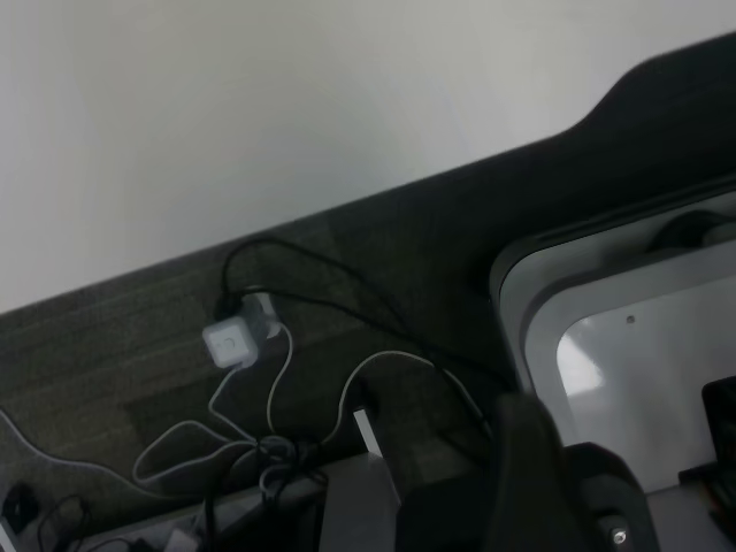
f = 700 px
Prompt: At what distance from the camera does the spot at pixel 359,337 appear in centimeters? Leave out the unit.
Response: 169

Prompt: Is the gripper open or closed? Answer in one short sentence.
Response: It's not clear from this photo whether the gripper is open or closed.

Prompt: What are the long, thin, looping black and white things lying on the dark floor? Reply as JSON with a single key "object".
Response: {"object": "cables"}

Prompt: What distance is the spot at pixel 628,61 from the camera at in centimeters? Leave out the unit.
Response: 41

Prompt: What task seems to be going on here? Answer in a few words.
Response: Unclear; no handling is visible

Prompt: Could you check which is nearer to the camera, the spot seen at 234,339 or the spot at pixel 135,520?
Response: spot seen at 234,339

